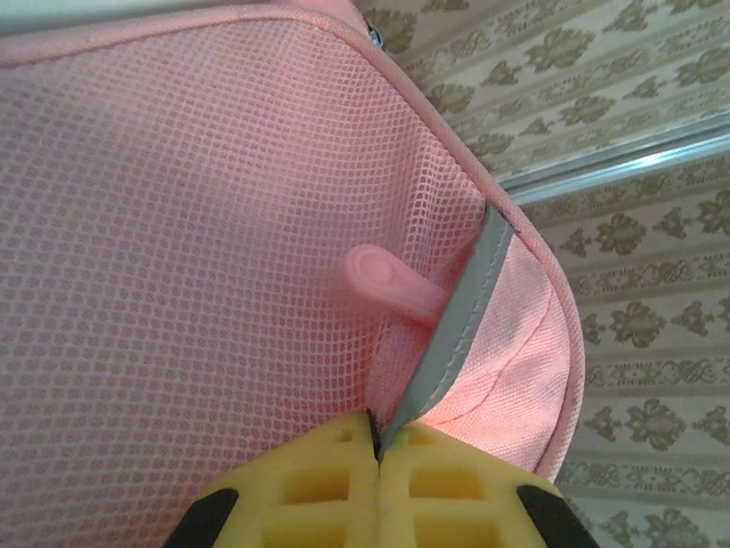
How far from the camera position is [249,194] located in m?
0.132

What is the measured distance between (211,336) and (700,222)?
2.405ft

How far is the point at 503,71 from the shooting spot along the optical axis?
51.6cm

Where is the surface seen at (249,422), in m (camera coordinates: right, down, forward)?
(-0.031, 0.038, 0.115)

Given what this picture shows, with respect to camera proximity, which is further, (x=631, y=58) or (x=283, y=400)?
(x=631, y=58)

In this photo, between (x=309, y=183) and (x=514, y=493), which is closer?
(x=514, y=493)

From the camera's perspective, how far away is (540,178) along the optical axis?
75.4cm

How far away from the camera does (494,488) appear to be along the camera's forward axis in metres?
0.063

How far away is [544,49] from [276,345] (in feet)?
1.641

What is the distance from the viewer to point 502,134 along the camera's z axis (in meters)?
0.647

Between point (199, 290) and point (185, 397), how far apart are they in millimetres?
28

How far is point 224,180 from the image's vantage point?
130 mm

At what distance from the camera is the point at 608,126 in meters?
0.634

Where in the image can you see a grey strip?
(456, 308)

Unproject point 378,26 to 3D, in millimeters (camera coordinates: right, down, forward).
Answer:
(9, -249, 444)

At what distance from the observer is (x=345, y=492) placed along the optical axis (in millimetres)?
69

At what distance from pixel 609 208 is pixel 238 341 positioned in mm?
732
